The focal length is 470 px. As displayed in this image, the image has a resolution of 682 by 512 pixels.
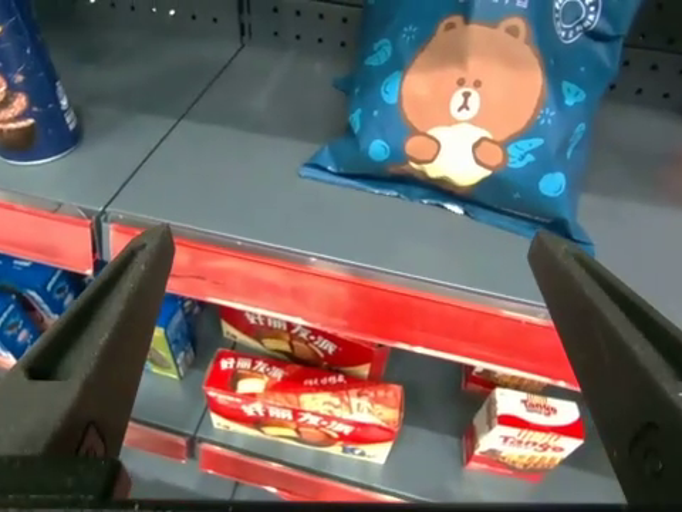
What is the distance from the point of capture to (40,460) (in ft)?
0.199

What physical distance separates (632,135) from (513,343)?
11.46 inches

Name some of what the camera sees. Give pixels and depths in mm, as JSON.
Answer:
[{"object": "can", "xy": [4, 71], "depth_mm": 299}]

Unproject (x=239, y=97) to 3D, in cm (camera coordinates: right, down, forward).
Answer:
(-9.6, -15.0, 43.9)

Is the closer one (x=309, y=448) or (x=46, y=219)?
(x=46, y=219)

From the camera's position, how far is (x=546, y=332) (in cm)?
29.5

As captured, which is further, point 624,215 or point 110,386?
point 624,215

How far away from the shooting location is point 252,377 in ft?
1.848

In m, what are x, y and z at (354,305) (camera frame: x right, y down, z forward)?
(0.009, 0.032, 0.310)

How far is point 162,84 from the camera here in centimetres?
44.4

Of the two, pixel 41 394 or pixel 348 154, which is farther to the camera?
pixel 348 154

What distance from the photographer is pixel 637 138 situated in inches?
18.05

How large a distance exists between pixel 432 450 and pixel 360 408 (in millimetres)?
146

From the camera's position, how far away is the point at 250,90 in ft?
1.474

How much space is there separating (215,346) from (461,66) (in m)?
0.536

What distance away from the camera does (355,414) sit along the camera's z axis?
55.0 centimetres

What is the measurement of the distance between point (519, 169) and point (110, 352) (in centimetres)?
31.3

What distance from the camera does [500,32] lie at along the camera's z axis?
0.297m
